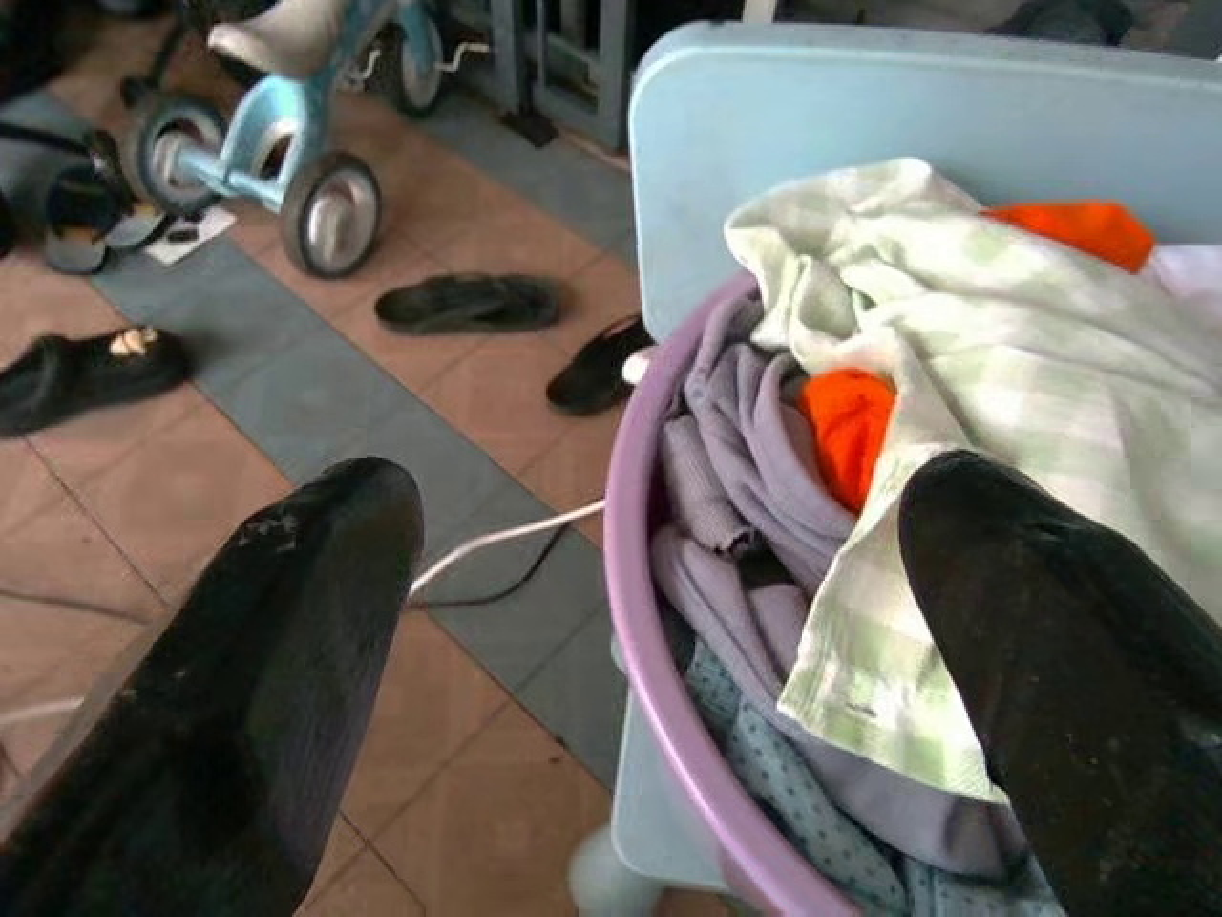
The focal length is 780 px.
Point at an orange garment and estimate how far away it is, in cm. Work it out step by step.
Position in the image: (846, 405)
Edges: (823, 480), (857, 368)
Apparent size = √((857 − 823)² + (480 − 368)²) = 117 px
Physical size ≈ 4.0 cm
Distance from the camera = focal length × physical size ÷ apparent size = 780 × 4.0 ÷ 117 = 26.7 cm
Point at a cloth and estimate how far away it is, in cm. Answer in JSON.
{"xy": [1024, 352], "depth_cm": 22.8}
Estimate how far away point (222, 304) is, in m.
1.049
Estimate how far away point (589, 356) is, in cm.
102.1
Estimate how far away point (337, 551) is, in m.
0.075
